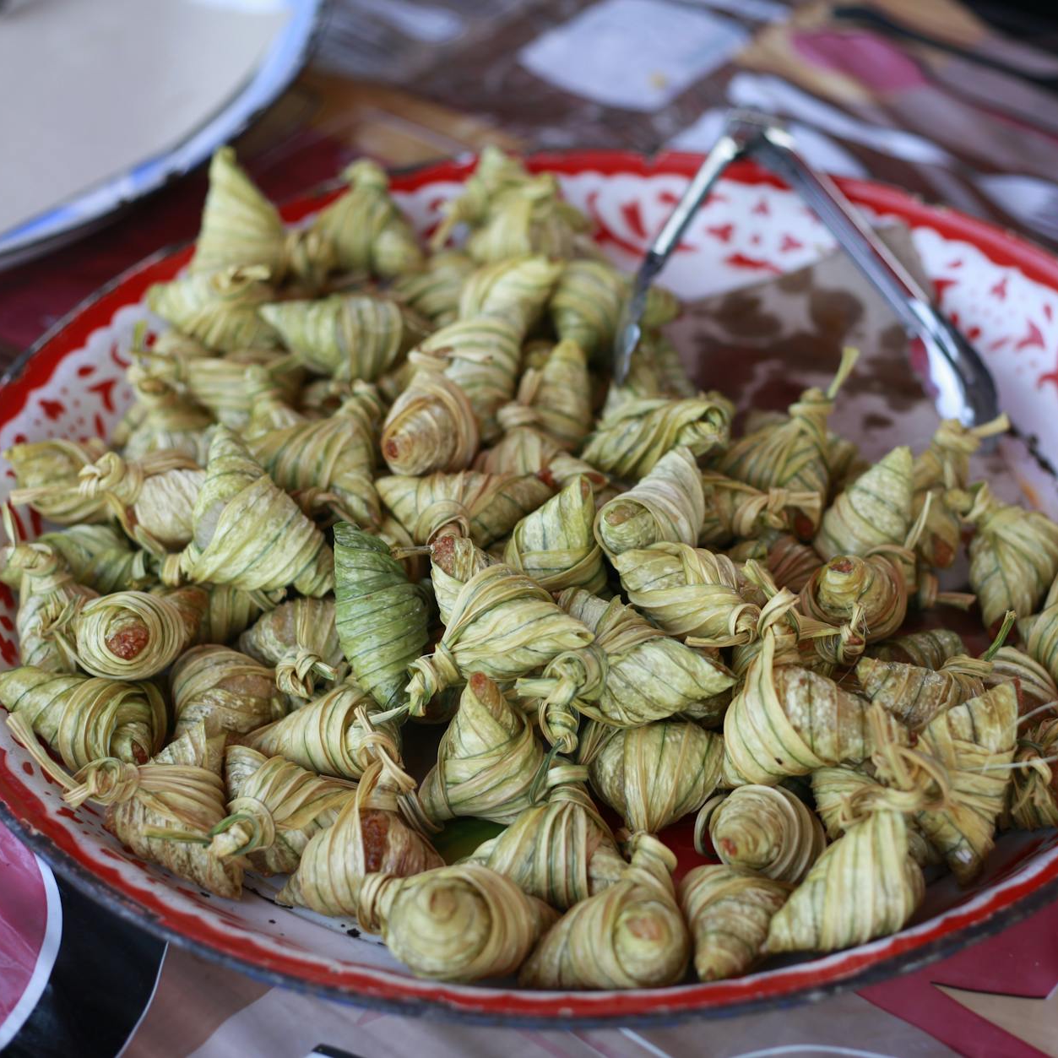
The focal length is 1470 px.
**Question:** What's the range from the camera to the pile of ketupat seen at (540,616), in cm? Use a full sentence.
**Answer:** The camera is separated from the pile of ketupat seen at (540,616) by 41.8 cm.

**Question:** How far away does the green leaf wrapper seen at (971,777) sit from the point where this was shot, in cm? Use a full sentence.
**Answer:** The camera is separated from the green leaf wrapper seen at (971,777) by 40.2 cm.

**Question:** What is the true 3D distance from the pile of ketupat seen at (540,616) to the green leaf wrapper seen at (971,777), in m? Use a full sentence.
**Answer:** The distance from the pile of ketupat seen at (540,616) to the green leaf wrapper seen at (971,777) is 0.127 m.

